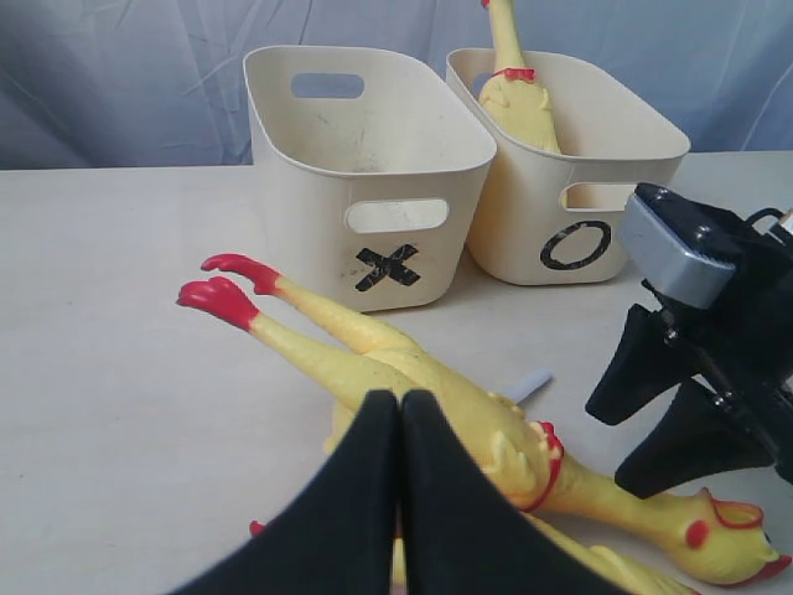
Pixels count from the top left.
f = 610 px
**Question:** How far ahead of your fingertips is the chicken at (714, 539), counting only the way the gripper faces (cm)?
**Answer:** Approximately 16.7 centimeters.

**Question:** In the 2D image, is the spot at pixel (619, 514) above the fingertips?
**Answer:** No.

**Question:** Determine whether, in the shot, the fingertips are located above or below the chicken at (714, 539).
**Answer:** Above.

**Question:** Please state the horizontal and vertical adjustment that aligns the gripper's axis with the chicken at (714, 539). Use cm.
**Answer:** 17.5 centimeters to the right; 18.9 centimeters down.

